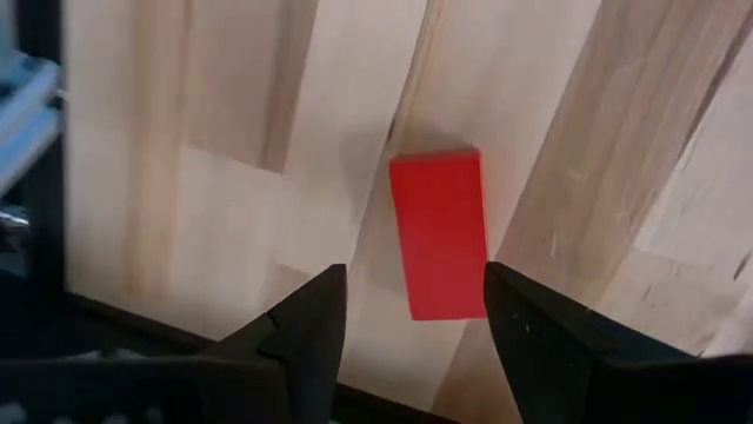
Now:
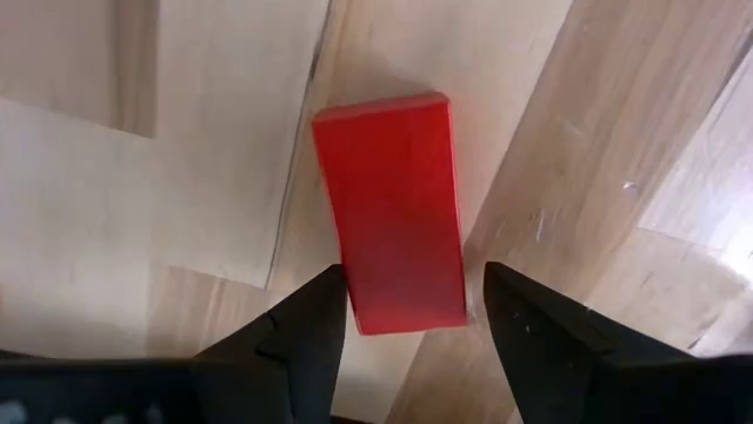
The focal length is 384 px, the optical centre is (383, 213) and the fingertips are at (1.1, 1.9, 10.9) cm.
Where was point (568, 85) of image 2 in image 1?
[567, 143]
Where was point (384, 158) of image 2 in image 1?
[435, 189]
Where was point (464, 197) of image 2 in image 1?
[491, 220]
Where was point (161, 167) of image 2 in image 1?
[285, 194]
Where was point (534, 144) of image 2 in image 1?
[545, 183]
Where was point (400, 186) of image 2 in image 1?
[446, 208]
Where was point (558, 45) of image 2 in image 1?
[557, 117]
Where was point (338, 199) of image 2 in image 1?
[402, 218]
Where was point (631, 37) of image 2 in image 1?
[609, 111]
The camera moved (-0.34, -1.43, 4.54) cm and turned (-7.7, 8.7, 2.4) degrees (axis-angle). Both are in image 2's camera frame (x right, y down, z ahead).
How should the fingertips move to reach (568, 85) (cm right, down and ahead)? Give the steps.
Match in image 1: (567, 143)
Lens distortion: small
Without the rotation = (567, 143) rotated by (7.7, -8.7, -2.4) degrees = (501, 87)
Disparity in x = 501 - 568 = -67 px
Pixels from centre = 501 - 383 = 118 px
Depth = (focal length × move right - pixels from centre × move ahead) / disparity = (384 × (-0.34) - 118 × 4.54) / (-67) = (-130.56 - 535.72) / (-67) = -666.28 / (-67) = 9.9 cm
Right of the camera = (x - centre x) × depth / focal length = (568 - 383) × 9.9 / 384 = 4.8 cm
Down from the camera = (y - centre y) × depth / focal length = (85 - 213) × 9.9 / 384 = -3.3 cm
From the fingertips = (right, down, depth) - fingertips = (4.8, -3.3, 9.9) - (1.1, 1.9, 10.9) = (3.7, -5.2, -1.0) cm
If I closed now, would that point be between the fingertips? no
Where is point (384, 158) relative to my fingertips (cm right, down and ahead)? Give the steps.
Match in image 1: (435, 189)
Lens distortion: small
Without the rotation = (435, 189) rotated by (7.7, -8.7, -2.4) degrees = (375, 136)
Disparity in y = 136 - 158 = -22 px
Pixels from centre = 136 - 213 = -77 px
Depth = (focal length × move down - pixels from centre × move ahead) / disparity = (384 × (-1.43) - (-77) × 4.54) / (-22) = (-549.12 - (-349.58)) / (-22) = -199.54 / (-22) = 9.1 cm
Right of the camera = (x - centre x) × depth / focal length = (384 - 383) × 9.1 / 384 = 0.0 cm
Down from the camera = (y - centre y) × depth / focal length = (158 - 213) × 9.1 / 384 = -1.3 cm
From the fingertips = (right, down, depth) - fingertips = (0.0, -1.3, 9.1) - (1.1, 1.9, 10.9) = (-1.1, -3.2, -1.8) cm
If I closed now, would that point be between the fingertips? no
